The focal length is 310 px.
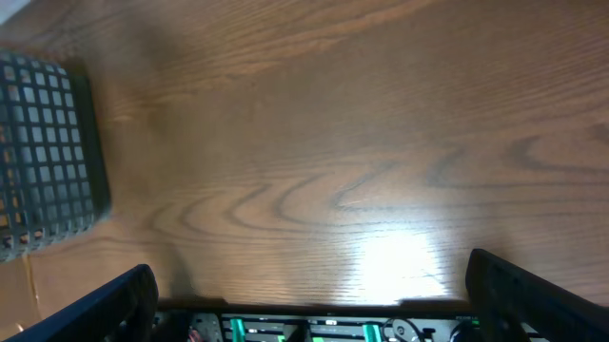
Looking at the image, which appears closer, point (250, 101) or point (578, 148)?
point (578, 148)

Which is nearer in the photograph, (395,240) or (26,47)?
(395,240)

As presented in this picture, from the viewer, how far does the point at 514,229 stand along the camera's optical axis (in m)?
0.367

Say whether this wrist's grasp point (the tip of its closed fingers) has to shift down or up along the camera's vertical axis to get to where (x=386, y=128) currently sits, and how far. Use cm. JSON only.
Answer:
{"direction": "up", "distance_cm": 9.0}

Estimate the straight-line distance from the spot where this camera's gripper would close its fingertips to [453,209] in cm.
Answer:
35.5

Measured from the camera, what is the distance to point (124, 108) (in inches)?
24.61

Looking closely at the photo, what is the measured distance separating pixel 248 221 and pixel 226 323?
0.614 ft

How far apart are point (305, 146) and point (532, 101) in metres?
0.286

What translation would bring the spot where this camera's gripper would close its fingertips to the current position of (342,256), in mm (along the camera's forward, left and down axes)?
(365, -61, 94)

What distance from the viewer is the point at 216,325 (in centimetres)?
54.1

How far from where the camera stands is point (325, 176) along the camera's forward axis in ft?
1.505

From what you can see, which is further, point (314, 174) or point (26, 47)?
point (26, 47)

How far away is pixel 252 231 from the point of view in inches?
20.55

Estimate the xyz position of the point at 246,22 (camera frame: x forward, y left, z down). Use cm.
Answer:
(48.9, 8.7, -23.5)

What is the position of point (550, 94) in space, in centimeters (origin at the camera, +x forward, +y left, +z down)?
(34.0, -27.7, -8.4)

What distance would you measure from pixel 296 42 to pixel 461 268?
38.7 centimetres

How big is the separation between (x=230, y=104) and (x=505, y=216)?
427mm

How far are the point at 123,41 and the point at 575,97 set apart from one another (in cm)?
73.0

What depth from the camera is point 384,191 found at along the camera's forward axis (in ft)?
1.395

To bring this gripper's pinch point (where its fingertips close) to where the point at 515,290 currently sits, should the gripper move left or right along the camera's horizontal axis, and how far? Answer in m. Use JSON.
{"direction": "right", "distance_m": 0.053}

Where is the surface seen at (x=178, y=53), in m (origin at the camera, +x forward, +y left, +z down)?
(0.554, 0.222, -0.209)

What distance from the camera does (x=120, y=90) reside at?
2.051ft

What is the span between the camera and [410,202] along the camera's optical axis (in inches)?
16.26

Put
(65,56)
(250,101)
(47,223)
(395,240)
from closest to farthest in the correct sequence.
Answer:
(395,240)
(250,101)
(47,223)
(65,56)

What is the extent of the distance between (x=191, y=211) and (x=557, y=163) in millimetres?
550

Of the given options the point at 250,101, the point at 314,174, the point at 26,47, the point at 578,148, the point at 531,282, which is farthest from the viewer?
the point at 26,47

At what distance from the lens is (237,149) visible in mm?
518
